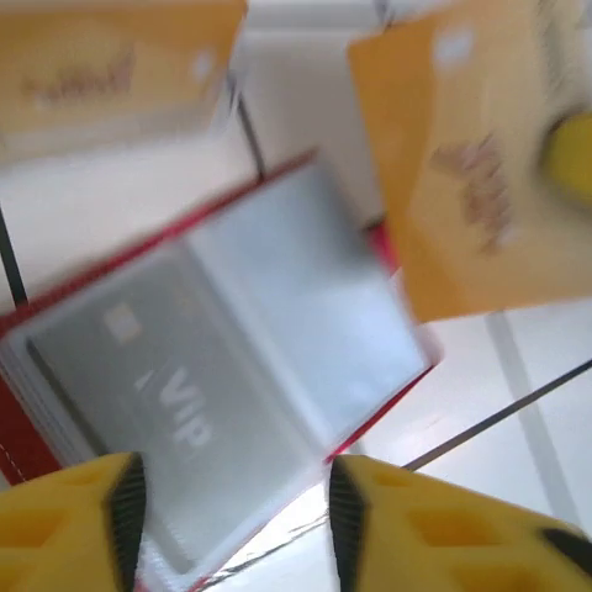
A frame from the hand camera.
Q1. Which way should the wrist shift in the image, left or right, to go from hovering above the orange card near (455, 185) to hovering above the grey card near (158, 382)?
(A) left
(B) right
A1. (A)

Q2. Looking from the bottom of the picture upward, is the orange card near (455, 185) seen later than the grey card near (158, 382)?
(A) no
(B) yes
A2. (B)

Q3. If I drag the orange card near (455, 185) straight away from the grey card near (158, 382), which way does it move in the image, right or left?
(A) right
(B) left
A3. (A)

